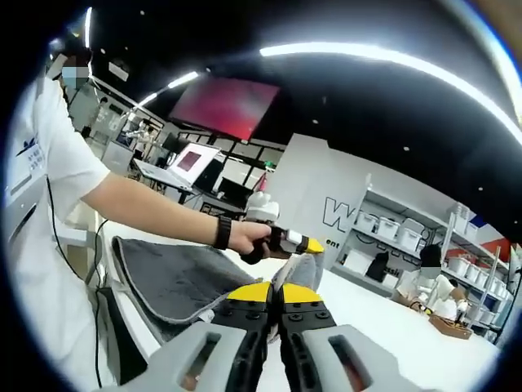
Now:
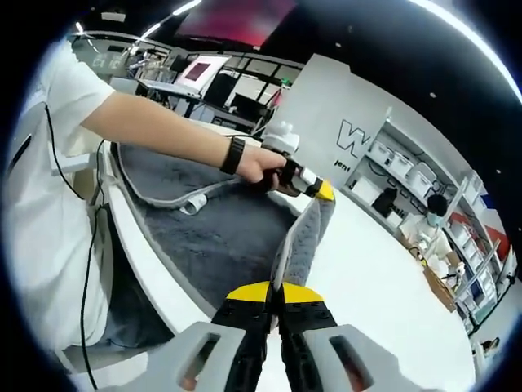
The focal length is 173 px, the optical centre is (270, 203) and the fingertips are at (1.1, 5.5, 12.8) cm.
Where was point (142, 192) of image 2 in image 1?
[154, 307]
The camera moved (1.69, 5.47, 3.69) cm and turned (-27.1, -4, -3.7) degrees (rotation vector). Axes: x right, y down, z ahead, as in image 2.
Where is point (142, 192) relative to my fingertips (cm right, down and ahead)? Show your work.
Same point in image 1: (154, 307)
Lens distortion: too large to triangulate
Estimated depth ≈ 18.1 cm
Right of the camera ≈ -16.9 cm
Down from the camera ≈ -1.5 cm
Offset = (right, down, depth) - fingertips = (-16.9, -1.5, 18.1) - (1.1, 5.5, 12.8) = (-18.0, -7.0, 5.3) cm
Between the fingers? no
